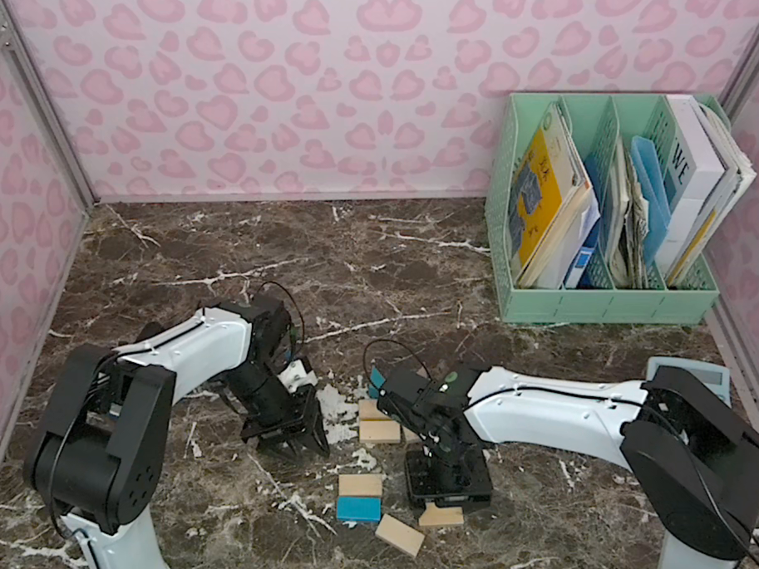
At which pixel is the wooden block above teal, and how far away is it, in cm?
(350, 485), 86.8 cm
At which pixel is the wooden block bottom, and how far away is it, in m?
(406, 537), 0.823 m
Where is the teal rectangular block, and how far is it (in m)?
(348, 507), 0.855 m
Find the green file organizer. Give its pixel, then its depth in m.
(610, 206), 0.940 m
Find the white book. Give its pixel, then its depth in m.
(707, 174), 0.901 m
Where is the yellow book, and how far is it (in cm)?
(550, 183), 97.1 cm
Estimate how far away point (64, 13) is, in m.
0.98
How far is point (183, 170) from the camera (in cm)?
122.8
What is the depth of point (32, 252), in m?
1.10
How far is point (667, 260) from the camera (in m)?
1.04
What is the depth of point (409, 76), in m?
1.07
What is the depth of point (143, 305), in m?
1.08
